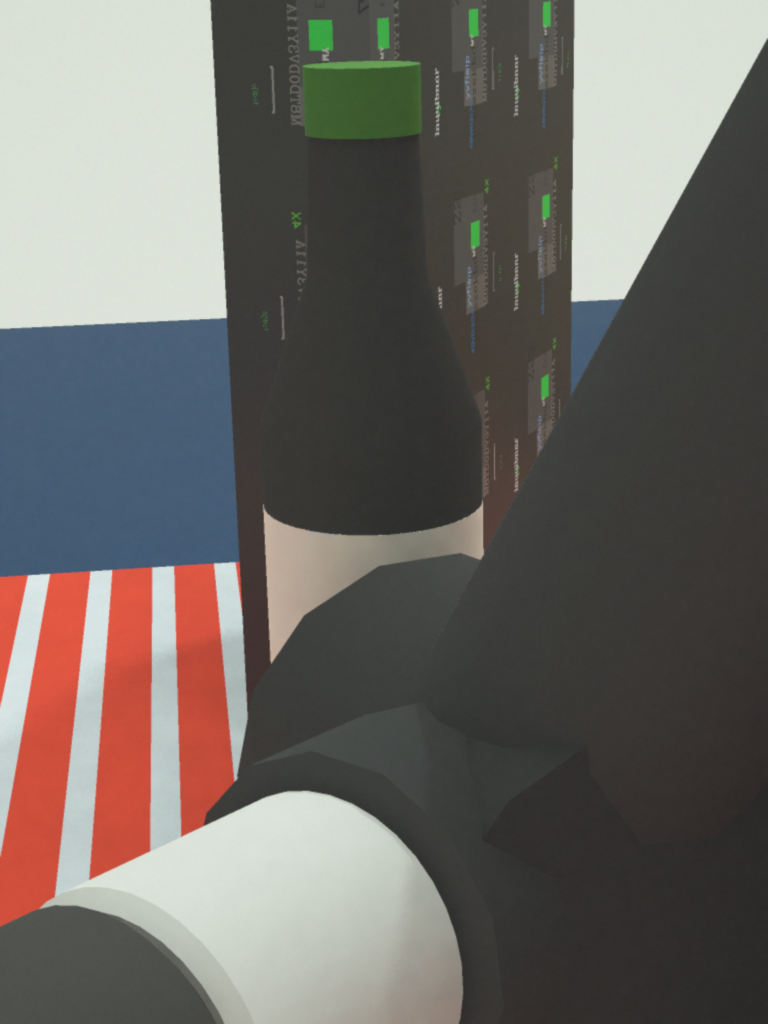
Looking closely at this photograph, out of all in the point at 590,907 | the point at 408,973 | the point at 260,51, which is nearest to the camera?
the point at 408,973

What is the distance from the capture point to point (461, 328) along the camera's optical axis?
59.6cm

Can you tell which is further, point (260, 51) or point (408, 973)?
point (260, 51)

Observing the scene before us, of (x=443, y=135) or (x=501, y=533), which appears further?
(x=443, y=135)

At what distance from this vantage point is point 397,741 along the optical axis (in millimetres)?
344

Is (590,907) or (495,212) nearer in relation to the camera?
(590,907)

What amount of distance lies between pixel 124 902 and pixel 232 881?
0.019 meters

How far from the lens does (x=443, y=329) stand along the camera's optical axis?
454mm

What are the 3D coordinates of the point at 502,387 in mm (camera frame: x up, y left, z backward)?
(46, -44, -638)

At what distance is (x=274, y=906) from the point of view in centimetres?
29.4

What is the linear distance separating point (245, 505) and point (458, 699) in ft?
0.776

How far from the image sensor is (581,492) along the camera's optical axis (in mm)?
316

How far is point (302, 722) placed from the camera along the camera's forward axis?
0.396 meters

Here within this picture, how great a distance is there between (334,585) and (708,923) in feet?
0.465

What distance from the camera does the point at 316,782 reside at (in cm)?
33.7

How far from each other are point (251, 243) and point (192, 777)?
0.176 m

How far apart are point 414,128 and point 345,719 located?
0.504ft

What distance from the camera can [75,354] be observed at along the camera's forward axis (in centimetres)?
465.0

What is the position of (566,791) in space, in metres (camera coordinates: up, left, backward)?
(-0.053, -0.035, -0.331)

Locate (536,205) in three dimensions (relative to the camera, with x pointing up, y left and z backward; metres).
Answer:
(0.115, -0.057, -0.649)

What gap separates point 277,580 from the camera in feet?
1.529

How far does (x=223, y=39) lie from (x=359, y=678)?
235 mm

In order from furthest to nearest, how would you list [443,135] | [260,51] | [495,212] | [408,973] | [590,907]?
[495,212], [443,135], [260,51], [590,907], [408,973]
